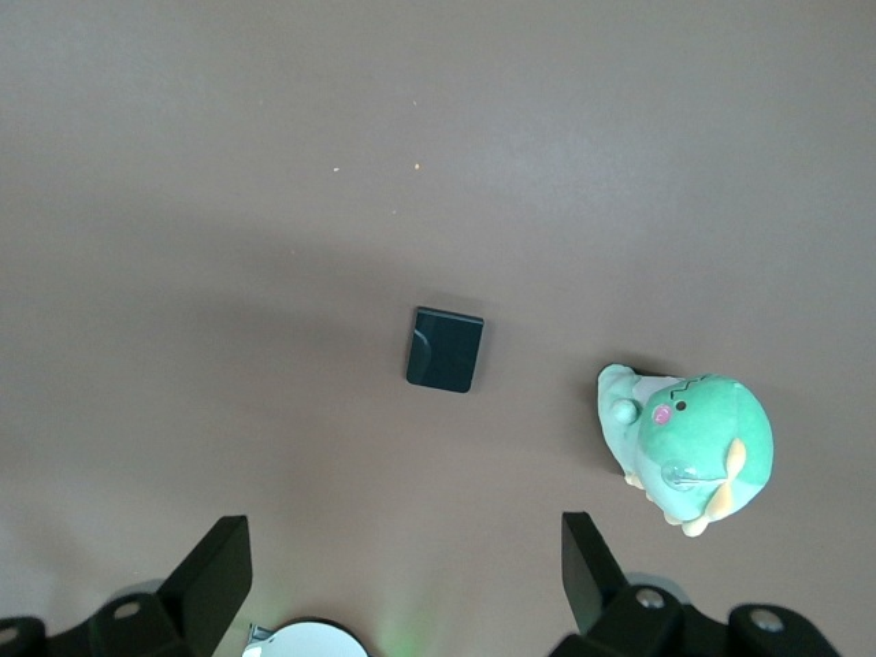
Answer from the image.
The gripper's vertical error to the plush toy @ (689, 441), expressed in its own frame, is 5.5 cm down.
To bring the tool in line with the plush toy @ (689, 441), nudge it right.
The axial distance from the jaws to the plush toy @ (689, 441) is 24.0 cm.
